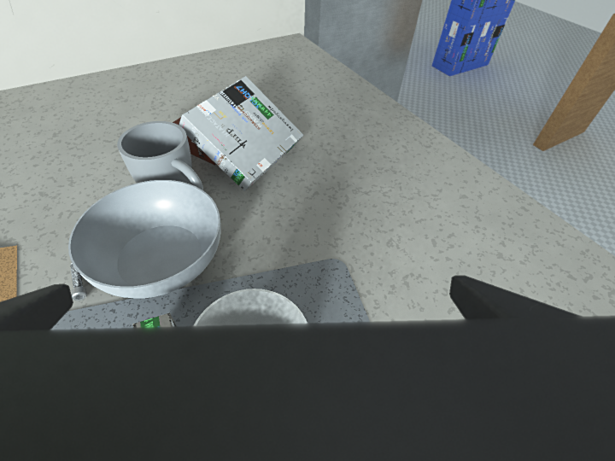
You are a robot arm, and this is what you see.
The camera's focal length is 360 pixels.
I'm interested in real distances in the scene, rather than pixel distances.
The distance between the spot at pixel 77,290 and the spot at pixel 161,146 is 20 centimetres.
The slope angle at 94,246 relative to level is 58°.
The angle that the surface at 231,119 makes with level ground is 31°.
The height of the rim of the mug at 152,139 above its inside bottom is 6 centimetres.
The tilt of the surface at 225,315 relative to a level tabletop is 88°.
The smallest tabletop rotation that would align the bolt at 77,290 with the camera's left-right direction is 62°.
